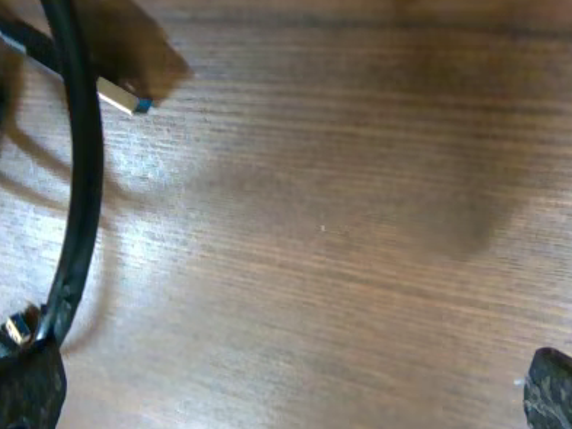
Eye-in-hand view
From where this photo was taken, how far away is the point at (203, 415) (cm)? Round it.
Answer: About 20 centimeters from the camera.
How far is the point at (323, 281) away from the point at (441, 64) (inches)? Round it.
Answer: Best guess: 3 inches.
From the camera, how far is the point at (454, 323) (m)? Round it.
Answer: About 0.13 meters.
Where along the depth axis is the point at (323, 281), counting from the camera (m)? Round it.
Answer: Estimated at 0.14 meters.
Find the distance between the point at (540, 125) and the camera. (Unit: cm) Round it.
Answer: The depth is 10 centimeters.
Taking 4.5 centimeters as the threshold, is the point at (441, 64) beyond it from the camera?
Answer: Yes.
